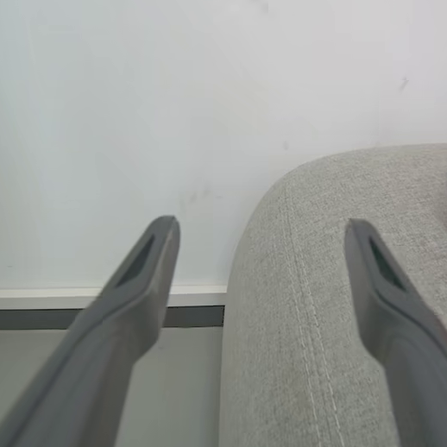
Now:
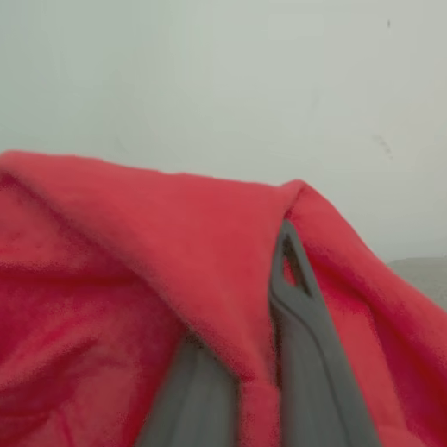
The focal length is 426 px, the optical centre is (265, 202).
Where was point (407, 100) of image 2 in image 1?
out of view
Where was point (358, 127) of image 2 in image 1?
out of view
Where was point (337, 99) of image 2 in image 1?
out of view
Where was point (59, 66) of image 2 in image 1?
out of view
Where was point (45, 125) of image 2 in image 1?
out of view
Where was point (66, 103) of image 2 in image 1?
out of view
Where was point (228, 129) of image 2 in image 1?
out of view
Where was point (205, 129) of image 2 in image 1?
out of view
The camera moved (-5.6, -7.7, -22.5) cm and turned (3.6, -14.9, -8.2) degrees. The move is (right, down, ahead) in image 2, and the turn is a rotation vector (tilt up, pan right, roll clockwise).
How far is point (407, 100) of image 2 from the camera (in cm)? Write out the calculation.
Match in image 1: out of view, so can't triangulate
Depth by eye ≈ 59.1 cm
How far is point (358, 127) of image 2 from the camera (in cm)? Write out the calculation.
Match in image 1: out of view, so can't triangulate
Depth by eye ≈ 62.1 cm
